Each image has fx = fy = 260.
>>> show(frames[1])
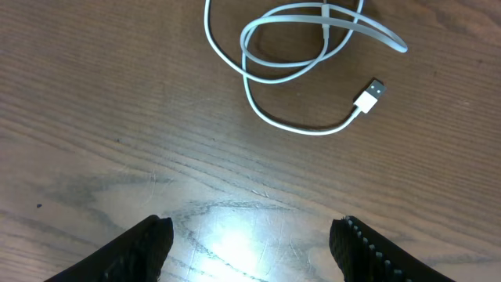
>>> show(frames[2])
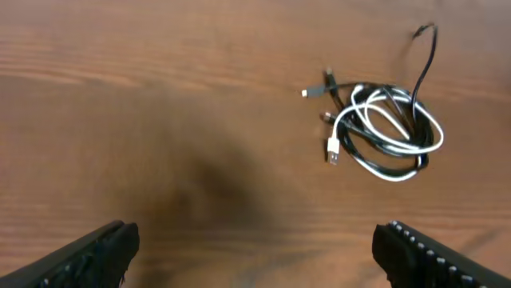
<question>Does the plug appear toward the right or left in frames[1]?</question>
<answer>Right.</answer>
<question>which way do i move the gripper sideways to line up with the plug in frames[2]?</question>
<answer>Right.</answer>
